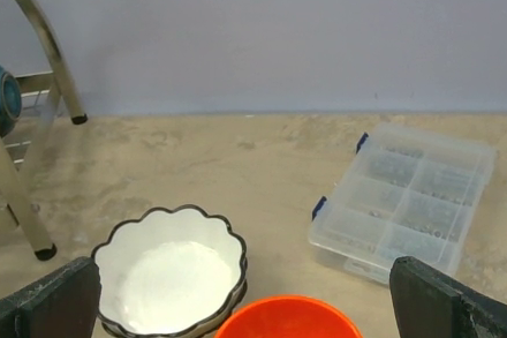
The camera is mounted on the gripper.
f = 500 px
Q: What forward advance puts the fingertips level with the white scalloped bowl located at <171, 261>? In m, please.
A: 0.186 m
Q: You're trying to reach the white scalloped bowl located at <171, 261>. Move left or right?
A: left
